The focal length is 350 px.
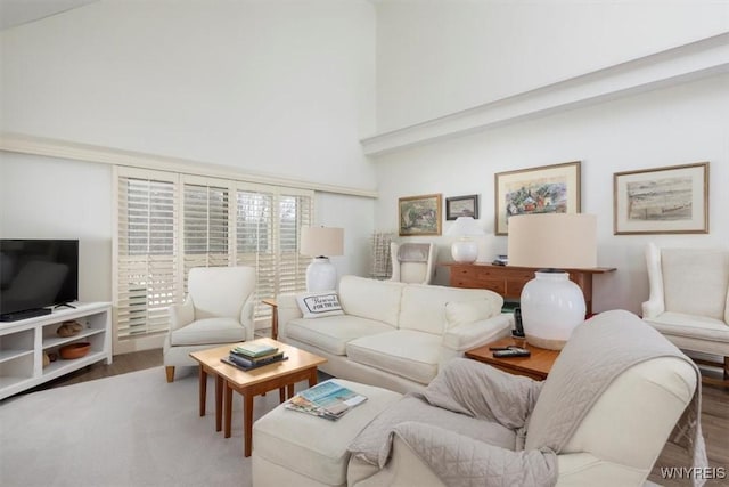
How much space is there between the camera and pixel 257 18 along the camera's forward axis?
493 centimetres

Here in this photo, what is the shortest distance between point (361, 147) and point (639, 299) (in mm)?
4674

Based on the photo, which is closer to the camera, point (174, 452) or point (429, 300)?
point (174, 452)

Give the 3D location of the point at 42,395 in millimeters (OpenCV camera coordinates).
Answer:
(-2540, 1196, 2764)

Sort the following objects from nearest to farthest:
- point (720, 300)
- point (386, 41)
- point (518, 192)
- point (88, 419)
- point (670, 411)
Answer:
point (670, 411), point (88, 419), point (720, 300), point (518, 192), point (386, 41)

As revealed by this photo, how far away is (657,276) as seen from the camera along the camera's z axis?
11.3ft

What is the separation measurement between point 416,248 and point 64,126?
4.48 meters

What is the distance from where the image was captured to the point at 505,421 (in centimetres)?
151

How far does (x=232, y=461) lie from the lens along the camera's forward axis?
6.36 feet

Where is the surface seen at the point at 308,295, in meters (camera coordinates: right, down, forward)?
(-0.57, 0.53, 3.54)

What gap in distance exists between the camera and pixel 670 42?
136 inches

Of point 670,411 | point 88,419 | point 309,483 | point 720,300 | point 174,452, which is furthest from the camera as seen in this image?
point 720,300

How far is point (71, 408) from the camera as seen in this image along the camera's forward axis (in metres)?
2.54

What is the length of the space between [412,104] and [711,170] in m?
3.85

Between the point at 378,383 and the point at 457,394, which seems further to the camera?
the point at 378,383

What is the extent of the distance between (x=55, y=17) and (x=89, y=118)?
956 mm

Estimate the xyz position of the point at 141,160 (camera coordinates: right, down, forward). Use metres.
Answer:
(-2.50, -0.93, 3.93)

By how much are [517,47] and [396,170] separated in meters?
2.60

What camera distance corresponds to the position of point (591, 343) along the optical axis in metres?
1.24

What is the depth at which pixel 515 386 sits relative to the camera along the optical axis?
1.60 metres

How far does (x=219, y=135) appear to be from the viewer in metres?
4.60

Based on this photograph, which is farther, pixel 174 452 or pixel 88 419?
pixel 88 419

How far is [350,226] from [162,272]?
3.14 metres
